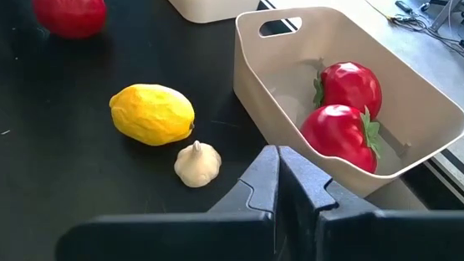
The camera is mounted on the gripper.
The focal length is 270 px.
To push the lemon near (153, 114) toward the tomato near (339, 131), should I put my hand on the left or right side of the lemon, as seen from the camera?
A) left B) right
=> A) left
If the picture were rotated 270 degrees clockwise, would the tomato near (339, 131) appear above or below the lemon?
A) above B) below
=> A) above
